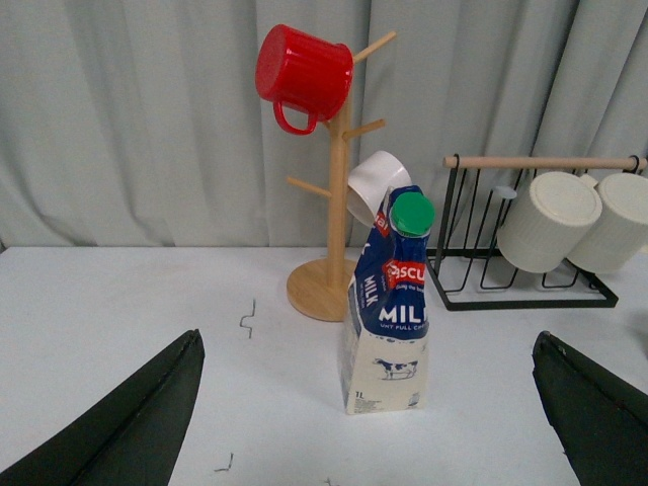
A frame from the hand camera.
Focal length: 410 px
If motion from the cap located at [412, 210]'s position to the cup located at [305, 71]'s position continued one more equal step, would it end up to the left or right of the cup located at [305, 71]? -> Left.
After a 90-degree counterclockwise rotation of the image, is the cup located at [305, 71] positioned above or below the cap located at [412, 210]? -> Below.
